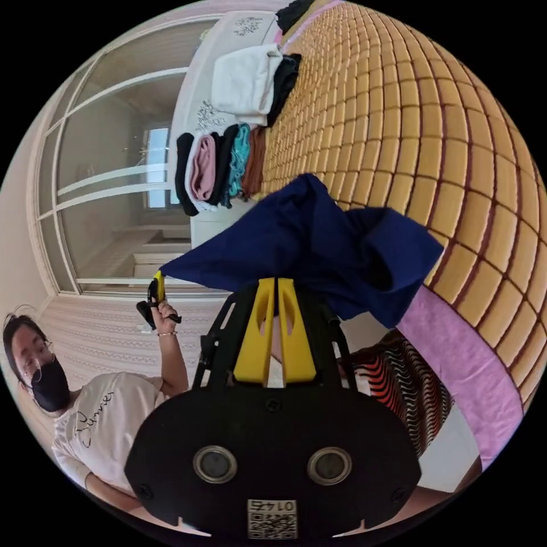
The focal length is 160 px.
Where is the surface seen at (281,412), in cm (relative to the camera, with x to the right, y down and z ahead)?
(0.2, 4.3, 4.1)

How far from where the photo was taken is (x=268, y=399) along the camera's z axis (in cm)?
4.5

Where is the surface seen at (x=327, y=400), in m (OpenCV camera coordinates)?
(0.018, 0.041, 0.043)

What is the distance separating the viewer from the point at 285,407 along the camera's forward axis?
4.3 cm

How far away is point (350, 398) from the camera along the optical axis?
43mm

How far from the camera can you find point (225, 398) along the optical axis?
4.4 centimetres

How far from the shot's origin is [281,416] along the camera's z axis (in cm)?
4.0

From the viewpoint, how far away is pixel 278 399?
4.5cm

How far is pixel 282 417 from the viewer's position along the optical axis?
0.130ft

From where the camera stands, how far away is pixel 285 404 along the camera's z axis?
4.3 centimetres

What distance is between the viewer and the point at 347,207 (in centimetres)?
18.1

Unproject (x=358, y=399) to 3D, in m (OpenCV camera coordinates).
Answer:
(0.030, 0.042, 0.043)
